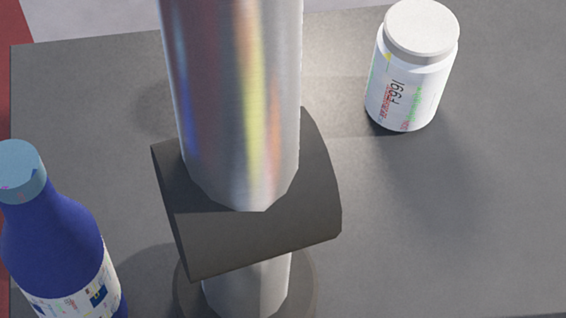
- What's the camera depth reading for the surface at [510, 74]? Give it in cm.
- 73.8 cm.
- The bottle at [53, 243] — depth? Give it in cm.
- 45.3 cm.
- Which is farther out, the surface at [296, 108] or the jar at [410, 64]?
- The jar at [410, 64].
